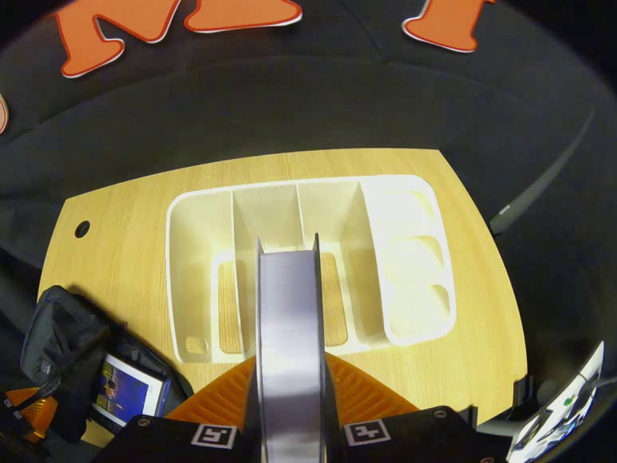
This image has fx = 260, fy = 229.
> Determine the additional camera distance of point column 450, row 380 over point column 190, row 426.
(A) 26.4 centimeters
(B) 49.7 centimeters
A
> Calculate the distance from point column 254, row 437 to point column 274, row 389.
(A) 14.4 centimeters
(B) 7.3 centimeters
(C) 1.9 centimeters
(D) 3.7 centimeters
D
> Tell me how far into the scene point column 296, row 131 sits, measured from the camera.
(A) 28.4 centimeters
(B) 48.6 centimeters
B
